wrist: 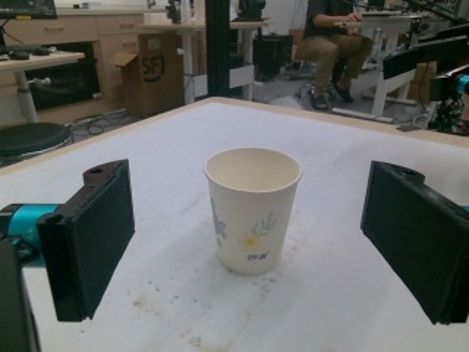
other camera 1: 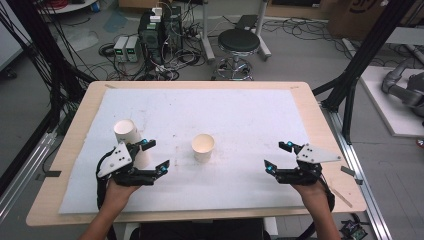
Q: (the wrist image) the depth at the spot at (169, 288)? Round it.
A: The spot at (169, 288) sits about 0.2 meters away.
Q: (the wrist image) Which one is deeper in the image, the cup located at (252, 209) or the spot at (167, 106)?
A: I think the spot at (167, 106).
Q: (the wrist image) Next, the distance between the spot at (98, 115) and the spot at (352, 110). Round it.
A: Estimated: 2.3 meters.
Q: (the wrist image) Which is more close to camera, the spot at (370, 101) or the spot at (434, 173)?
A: The spot at (434, 173) is in front.
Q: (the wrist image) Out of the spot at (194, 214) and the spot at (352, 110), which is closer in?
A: The spot at (194, 214).
